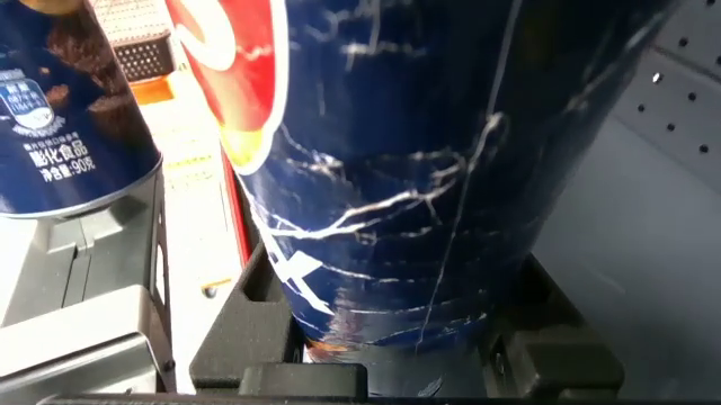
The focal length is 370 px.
Query: Could you estimate how far point <699, 240> is from the camera?
Result: 22.1 centimetres
Query: Depth of point <69, 269> from the viewer?
Result: 37.9 centimetres
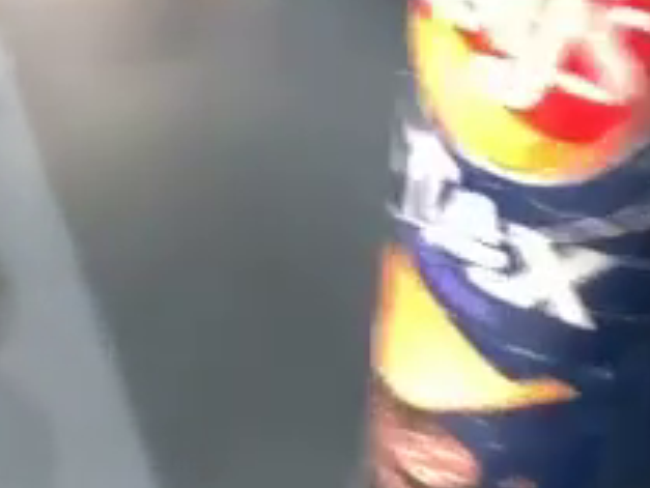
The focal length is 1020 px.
Query: Could you estimate how far point <203, 147> is from the camera?
Result: 36.0 centimetres
Query: Depth of point <69, 284> from the viewer?
Result: 31.6 centimetres
